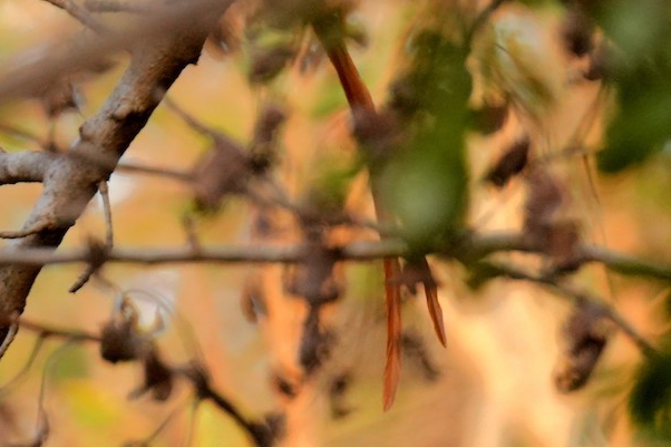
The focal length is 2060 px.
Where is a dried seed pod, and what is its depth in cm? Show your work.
Location: (582, 345)
Endpoints: (567, 391), (595, 301)
Size in pixels = sqrt((595 - 567)^2 + (391 - 301)^2) = 94 px
True size: about 3.8 cm
Distance from the camera = focal length * true size / size in pixels = 2060 * 3.8 / 94 = 83.3 cm
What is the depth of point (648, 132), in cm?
68.0
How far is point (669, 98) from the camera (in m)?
0.681
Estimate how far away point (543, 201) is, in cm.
76.6
